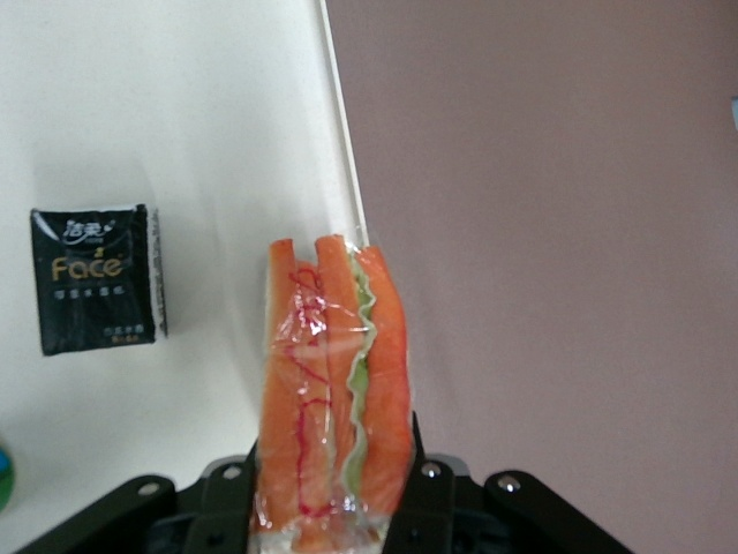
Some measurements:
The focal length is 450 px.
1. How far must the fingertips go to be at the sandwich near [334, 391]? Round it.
The distance from the fingertips to the sandwich near [334, 391] is 4 centimeters.
